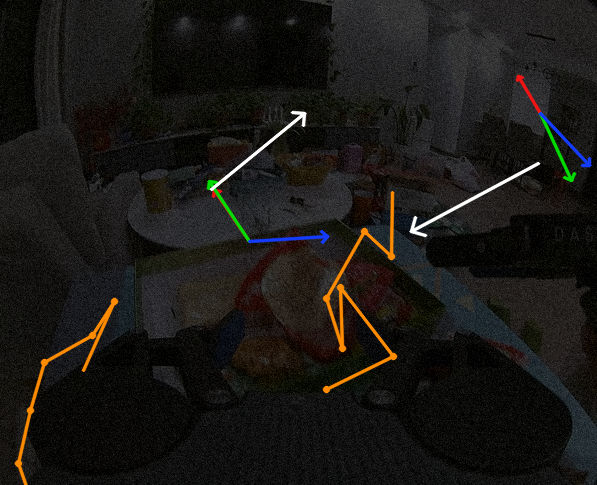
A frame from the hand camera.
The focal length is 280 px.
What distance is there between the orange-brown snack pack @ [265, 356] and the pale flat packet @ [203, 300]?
0.11 metres

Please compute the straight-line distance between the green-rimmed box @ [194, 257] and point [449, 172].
2.97 metres

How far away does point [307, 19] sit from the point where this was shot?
1.91 metres

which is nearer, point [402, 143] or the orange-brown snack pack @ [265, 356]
the orange-brown snack pack @ [265, 356]

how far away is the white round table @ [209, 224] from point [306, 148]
1.95 metres

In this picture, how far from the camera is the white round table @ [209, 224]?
0.72 metres

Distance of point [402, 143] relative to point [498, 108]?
2.71 metres

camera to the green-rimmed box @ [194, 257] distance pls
0.32 metres

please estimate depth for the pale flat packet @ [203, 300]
0.29 metres

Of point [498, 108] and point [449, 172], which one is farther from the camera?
point [498, 108]

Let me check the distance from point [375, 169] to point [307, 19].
2.00 metres

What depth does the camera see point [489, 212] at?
2.03 metres

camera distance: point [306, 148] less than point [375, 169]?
no

